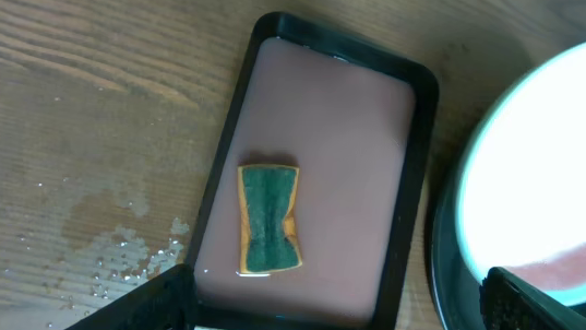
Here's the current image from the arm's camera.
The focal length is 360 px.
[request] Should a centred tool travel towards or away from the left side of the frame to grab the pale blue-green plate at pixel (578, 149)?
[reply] away from
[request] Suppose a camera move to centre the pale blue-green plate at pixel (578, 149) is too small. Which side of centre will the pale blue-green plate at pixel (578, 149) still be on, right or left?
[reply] right
